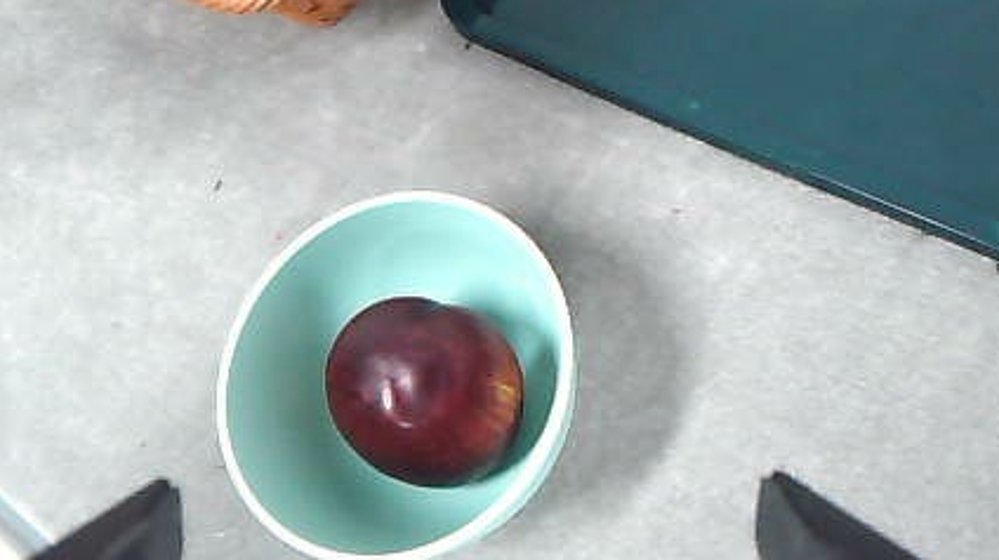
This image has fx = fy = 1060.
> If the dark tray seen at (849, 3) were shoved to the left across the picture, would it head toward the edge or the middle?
the middle
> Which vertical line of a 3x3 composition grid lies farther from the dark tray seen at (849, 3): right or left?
left
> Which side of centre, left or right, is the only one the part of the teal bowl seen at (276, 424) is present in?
left
